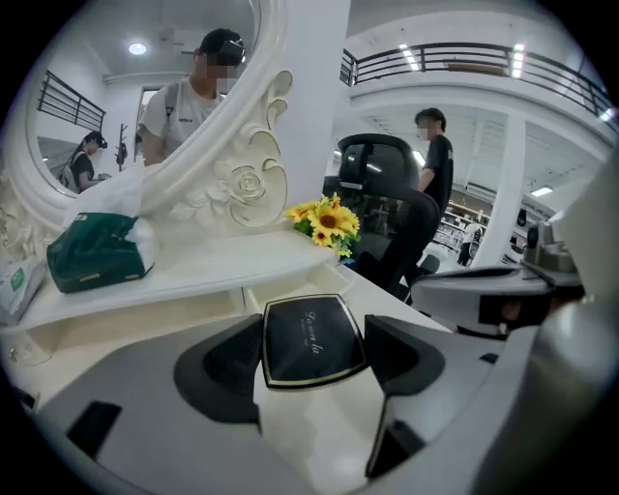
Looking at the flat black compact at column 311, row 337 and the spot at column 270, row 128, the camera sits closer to the flat black compact at column 311, row 337.
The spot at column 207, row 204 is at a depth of 20.7 cm.
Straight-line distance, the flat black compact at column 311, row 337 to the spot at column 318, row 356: 1.3 cm.
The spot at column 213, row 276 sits 15.4 cm from the camera.
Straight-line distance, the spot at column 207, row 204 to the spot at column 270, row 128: 17.3 cm.
